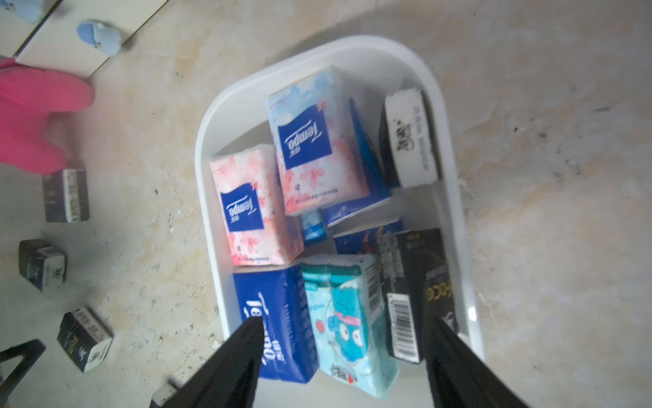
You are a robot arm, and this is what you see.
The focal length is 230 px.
Distance from camera: which is greater, the point at 249,257 or the point at 174,110? the point at 174,110
I want to know how far the point at 551,302 is from the camera. (in centimeters) roughly 15.9 cm
In three-dimensional space, how far apart are the point at 499,41 and the point at 551,302? (in centimeters) roughly 17.3 cm
